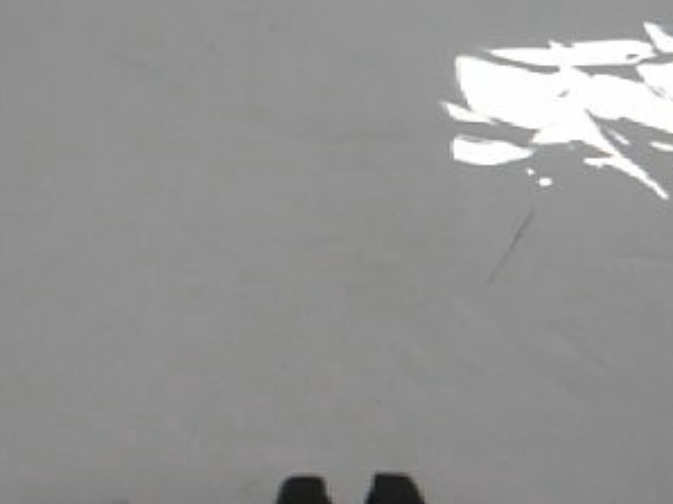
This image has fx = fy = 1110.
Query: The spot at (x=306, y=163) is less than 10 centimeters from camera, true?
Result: no
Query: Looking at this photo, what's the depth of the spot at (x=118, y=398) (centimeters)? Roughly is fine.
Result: 20
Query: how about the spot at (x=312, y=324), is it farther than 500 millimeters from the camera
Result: no
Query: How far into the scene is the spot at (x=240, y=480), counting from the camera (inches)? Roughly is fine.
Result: 8
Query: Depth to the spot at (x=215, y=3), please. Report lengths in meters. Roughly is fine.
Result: 0.23
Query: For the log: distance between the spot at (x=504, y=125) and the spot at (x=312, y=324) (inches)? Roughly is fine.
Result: 2
